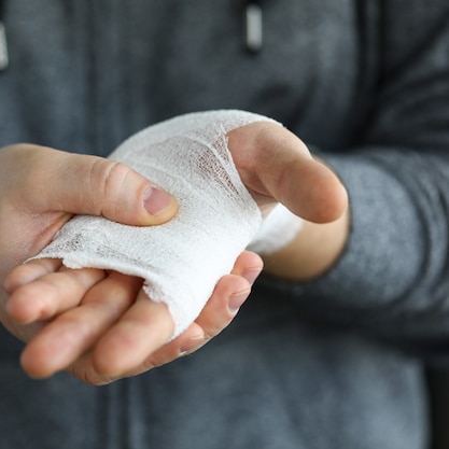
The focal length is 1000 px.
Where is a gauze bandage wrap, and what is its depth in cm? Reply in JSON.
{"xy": [194, 225], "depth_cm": 39.0}
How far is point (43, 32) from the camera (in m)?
0.524
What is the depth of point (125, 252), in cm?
37.8
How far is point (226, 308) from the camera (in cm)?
36.4
